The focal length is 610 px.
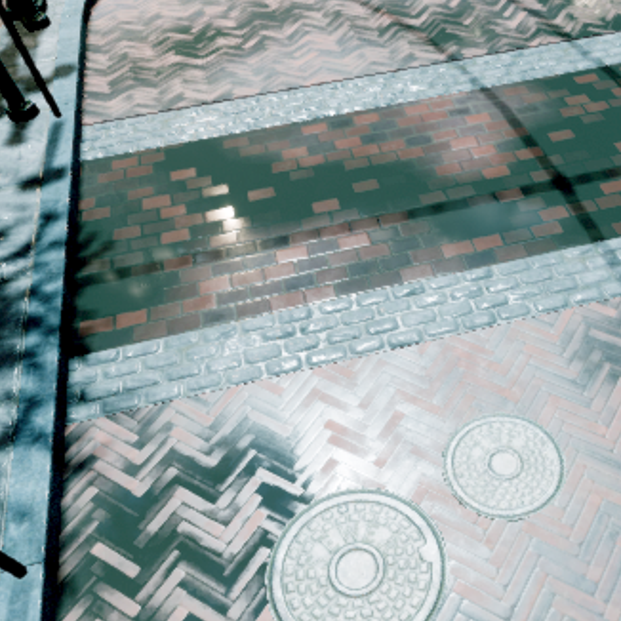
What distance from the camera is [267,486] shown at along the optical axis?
12.5 ft

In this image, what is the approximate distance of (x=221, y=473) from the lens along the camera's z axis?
3.94 meters

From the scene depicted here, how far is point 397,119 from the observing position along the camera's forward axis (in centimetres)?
644

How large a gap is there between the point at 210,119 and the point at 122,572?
186 inches

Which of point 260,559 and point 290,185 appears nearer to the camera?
point 260,559

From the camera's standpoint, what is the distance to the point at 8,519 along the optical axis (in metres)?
3.82

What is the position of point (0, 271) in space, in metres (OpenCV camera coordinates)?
(-2.36, -0.22, 5.47)

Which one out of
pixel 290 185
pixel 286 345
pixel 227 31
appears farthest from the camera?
pixel 227 31

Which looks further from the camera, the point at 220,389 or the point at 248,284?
the point at 248,284

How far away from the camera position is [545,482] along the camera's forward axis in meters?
3.44

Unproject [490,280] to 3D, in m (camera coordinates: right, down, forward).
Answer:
(1.42, -0.22, 4.71)

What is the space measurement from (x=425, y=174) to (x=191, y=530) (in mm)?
3731

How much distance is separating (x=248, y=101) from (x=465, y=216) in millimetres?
2883

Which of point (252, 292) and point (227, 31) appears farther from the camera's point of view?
point (227, 31)

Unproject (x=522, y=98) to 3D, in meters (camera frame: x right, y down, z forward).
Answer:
(2.19, -2.11, 6.39)

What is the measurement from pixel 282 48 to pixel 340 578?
6230mm

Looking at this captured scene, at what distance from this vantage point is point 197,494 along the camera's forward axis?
3.87 m

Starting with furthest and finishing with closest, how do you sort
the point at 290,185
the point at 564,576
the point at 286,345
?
the point at 290,185 > the point at 286,345 > the point at 564,576

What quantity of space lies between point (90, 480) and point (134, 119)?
422cm

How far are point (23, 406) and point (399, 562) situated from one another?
2725mm

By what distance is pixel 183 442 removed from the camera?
4162 mm

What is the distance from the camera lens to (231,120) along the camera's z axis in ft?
22.4

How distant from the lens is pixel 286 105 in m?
6.89
